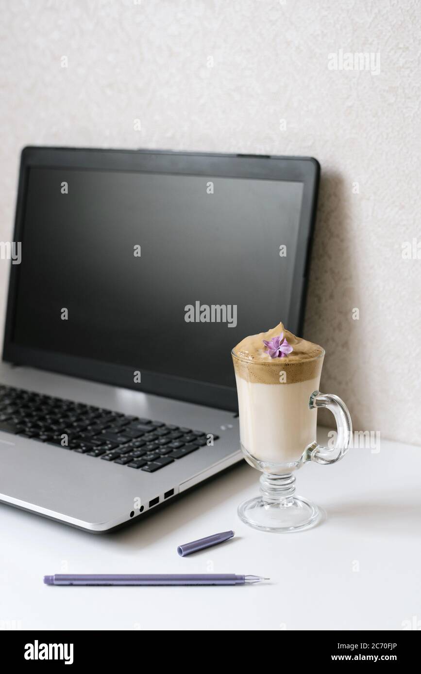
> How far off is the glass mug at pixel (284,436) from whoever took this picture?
80.1 cm
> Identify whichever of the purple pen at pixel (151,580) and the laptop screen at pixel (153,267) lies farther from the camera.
The laptop screen
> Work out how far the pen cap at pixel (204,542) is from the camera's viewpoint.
77.7 cm
